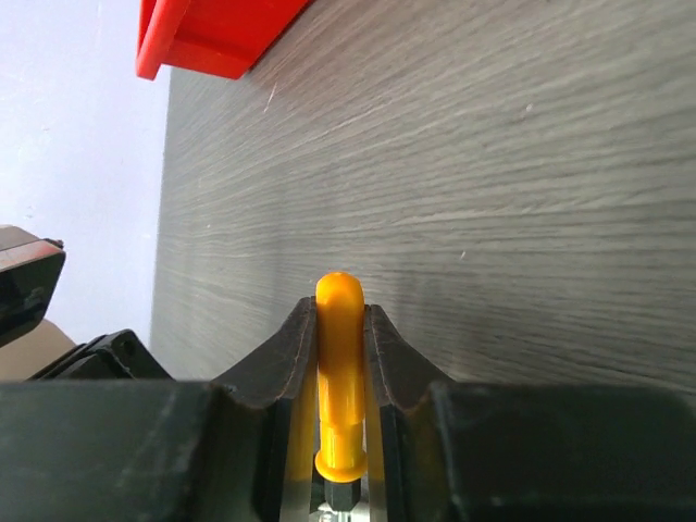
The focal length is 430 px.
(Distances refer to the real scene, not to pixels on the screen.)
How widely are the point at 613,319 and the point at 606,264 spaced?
0.013 metres

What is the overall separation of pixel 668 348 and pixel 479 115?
86 mm

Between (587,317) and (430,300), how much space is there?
0.056 meters

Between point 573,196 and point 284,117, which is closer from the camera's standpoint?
point 573,196

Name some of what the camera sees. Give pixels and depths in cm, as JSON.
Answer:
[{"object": "orange screwdriver", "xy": [339, 360], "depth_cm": 13.2}]

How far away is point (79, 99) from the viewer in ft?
2.068

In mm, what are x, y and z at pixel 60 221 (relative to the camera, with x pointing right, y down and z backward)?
(-429, -58, -625)

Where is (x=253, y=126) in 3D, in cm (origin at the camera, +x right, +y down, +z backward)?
(-7.2, -10.1, -31.9)

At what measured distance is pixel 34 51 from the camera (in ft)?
1.968

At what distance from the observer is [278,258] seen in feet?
0.870

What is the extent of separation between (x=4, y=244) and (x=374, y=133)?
152 millimetres

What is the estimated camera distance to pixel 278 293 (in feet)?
0.859

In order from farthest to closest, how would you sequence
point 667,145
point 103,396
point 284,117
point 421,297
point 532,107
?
point 284,117, point 421,297, point 532,107, point 667,145, point 103,396

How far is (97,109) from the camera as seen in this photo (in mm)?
643

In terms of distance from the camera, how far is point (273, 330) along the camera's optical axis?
0.868 feet

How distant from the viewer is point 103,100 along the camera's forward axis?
646 mm

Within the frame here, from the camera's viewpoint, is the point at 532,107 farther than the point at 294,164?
No

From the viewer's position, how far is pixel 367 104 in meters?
0.194
